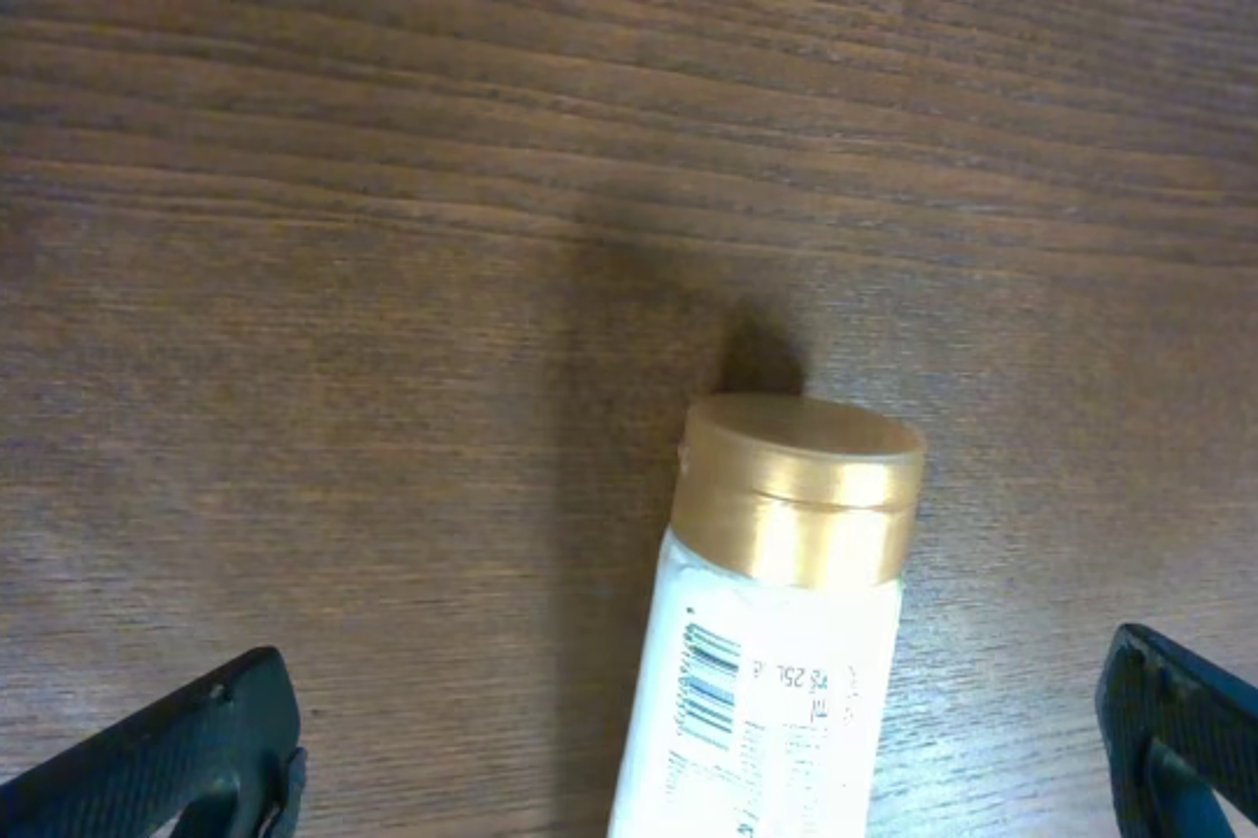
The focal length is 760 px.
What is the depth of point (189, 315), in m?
0.144
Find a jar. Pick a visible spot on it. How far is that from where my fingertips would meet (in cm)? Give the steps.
Where the fingertips would meet: pixel (673, 687), depth ≈ 9.5 cm
Jar: pixel (748, 764), depth ≈ 14.8 cm
Ahead = object depth − fingertip depth = 14.8 − 9.5 = 5.3 cm
Right of the fingertips ≈ 1.4 cm
Down from the fingertips ≈ 3.4 cm
Distance = √(ahead² + right² + down²) = √(5.3² + 1.4² + 3.4²) = 6.5 cm
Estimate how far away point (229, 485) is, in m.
0.154
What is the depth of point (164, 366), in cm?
14.6
